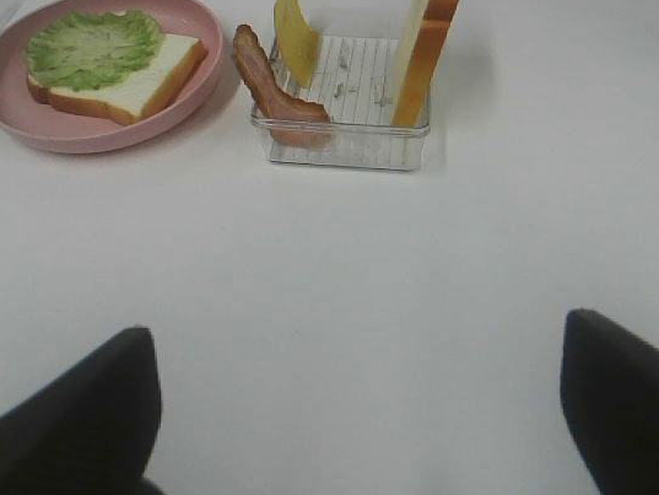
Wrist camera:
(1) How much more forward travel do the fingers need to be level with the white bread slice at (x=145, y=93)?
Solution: 403 millimeters
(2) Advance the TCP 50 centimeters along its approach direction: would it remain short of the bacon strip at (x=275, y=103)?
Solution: no
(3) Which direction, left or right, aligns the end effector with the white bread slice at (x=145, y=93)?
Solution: left
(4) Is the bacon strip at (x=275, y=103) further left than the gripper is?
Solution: yes
